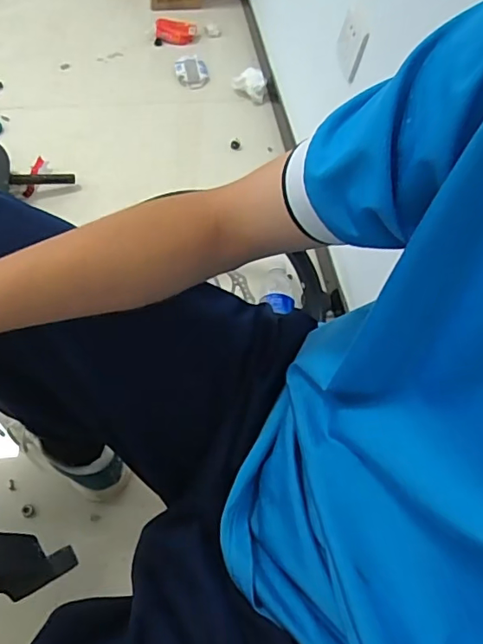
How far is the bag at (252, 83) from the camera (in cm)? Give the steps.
Endpoints: (254, 67), (254, 103)
Physical size ≈ 8.8 cm
Size in the image = 103 - 67 = 36 px
Focal length ≈ 510 px
Distance from the camera = focal length · physical size / size in the image = 510 · 8.8 / 36 = 124.7 cm
